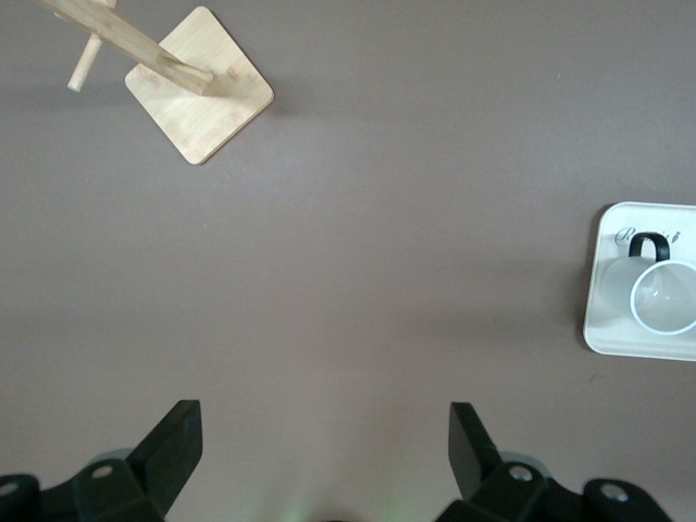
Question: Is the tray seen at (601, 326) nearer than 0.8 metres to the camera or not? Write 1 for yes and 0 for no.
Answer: 1

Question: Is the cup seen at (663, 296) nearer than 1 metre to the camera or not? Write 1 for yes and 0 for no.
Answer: 1

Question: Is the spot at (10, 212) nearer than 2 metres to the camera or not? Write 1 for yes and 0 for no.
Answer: 1

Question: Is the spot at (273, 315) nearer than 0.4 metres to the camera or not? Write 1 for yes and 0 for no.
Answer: 0

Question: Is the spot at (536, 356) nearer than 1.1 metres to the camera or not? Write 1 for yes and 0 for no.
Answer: 1

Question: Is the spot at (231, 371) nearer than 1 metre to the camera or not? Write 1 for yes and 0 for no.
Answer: 1

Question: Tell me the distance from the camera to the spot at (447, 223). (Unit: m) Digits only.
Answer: 0.611

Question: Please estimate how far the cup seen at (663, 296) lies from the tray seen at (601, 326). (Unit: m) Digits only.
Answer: 0.098

